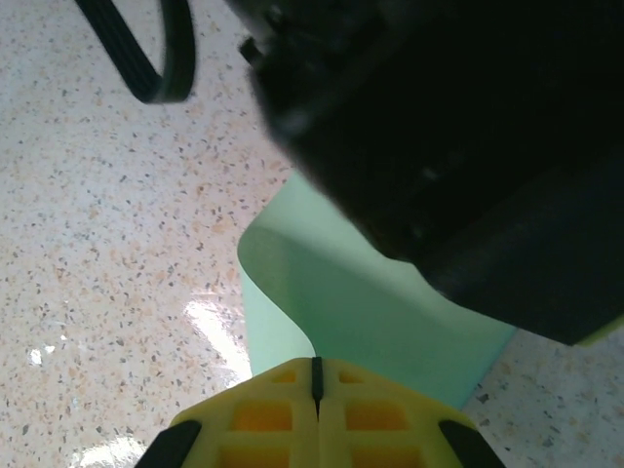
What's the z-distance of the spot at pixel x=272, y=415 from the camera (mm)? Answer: Roughly 70 millimeters.
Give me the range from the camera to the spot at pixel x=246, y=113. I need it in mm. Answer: Somewhere near 163 millimeters.
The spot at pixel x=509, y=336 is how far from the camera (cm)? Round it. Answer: 12 centimeters or so.
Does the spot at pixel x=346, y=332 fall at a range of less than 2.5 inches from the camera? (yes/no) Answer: No
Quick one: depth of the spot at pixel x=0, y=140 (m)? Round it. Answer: The depth is 0.23 meters.
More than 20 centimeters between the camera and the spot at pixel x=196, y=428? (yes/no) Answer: No
